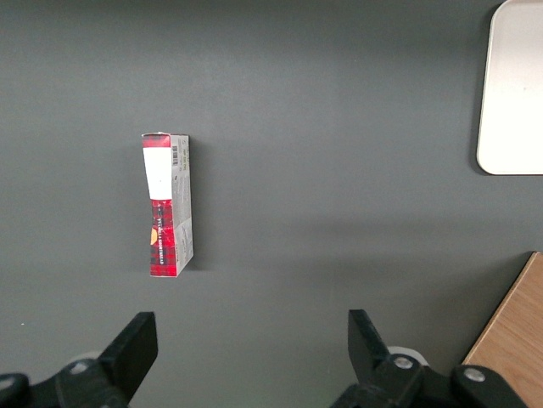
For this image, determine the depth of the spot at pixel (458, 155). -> About 53.6 centimetres.
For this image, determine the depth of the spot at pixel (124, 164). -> About 53.7 centimetres.
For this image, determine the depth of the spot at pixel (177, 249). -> About 48.2 centimetres.
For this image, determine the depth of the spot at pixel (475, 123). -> About 52.5 centimetres.
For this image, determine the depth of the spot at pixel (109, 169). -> About 53.9 centimetres.
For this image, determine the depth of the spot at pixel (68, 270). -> About 57.4 centimetres.
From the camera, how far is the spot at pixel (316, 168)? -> About 54.2 centimetres.
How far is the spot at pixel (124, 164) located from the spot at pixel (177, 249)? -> About 17.7 centimetres.
